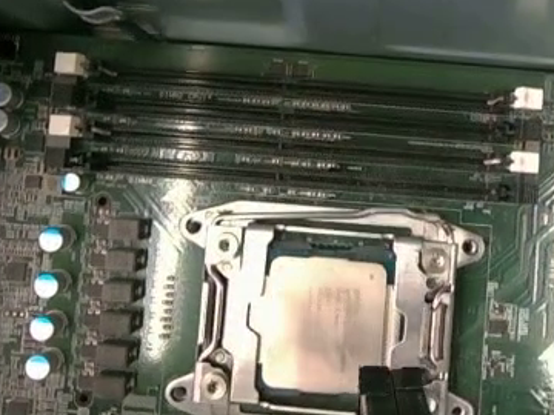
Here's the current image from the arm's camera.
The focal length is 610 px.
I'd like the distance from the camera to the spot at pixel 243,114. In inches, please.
Roughly 8 inches.
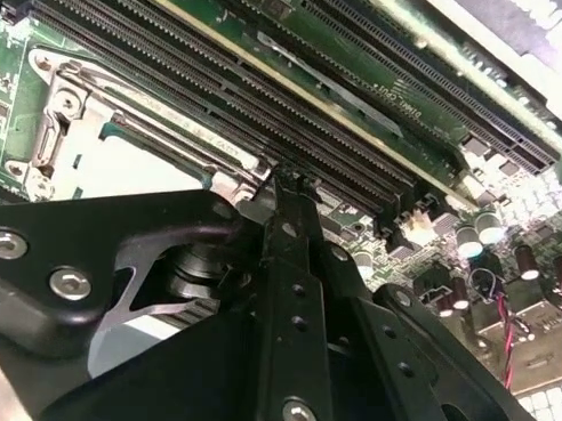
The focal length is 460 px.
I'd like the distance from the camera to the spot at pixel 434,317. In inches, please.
Roughly 5 inches.
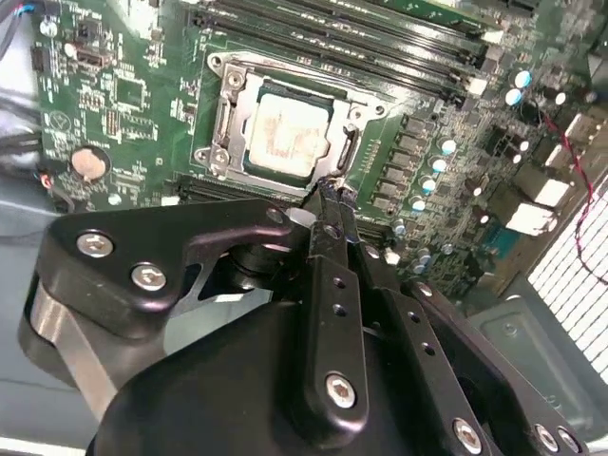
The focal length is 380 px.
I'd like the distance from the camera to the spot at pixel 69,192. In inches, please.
Roughly 10 inches.
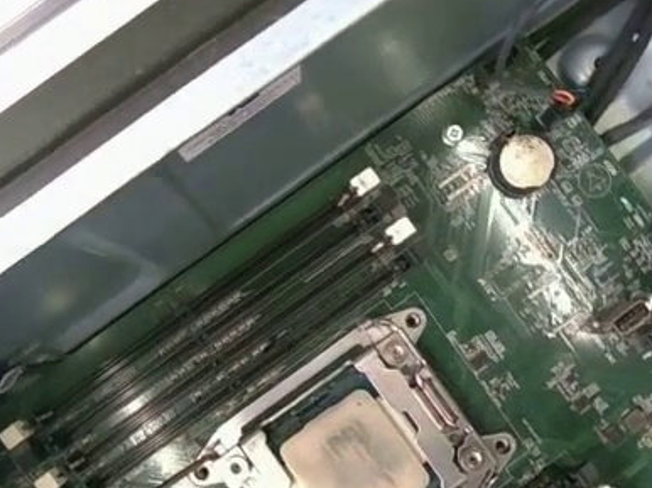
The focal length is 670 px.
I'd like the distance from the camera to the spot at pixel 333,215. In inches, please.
Roughly 10 inches.
